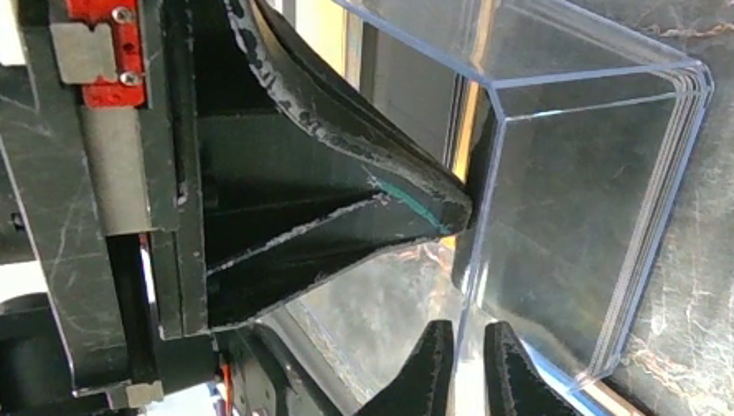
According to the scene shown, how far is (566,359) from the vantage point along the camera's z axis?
0.189 meters

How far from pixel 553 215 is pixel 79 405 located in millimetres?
341

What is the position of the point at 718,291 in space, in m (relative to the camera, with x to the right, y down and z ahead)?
(0.082, 0.019, 0.156)

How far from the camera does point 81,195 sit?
11.7 cm

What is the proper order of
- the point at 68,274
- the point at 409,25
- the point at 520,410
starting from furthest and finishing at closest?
the point at 409,25 > the point at 68,274 > the point at 520,410

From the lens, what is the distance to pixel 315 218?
0.571ft

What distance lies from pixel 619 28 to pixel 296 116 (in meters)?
0.084

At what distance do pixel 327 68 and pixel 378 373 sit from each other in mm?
190

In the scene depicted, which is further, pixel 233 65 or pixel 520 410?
pixel 233 65

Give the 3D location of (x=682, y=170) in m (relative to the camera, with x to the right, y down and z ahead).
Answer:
(0.070, -0.008, 0.151)

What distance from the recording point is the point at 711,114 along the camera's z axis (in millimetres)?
150

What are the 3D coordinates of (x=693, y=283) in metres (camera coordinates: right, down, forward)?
(0.079, 0.018, 0.162)

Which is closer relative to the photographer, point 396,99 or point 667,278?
point 667,278

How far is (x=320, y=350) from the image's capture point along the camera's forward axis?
0.378 metres

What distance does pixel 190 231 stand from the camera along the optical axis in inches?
5.60

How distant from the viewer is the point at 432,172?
0.176m

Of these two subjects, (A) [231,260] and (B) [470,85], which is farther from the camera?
(B) [470,85]

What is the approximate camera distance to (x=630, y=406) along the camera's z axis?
18.7 centimetres

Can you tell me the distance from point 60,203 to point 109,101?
0.064 ft

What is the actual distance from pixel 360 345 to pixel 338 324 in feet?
0.070

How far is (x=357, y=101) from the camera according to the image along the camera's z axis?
6.61 inches

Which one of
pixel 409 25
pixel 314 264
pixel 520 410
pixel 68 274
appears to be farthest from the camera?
pixel 409 25

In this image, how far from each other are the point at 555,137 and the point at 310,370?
264 millimetres
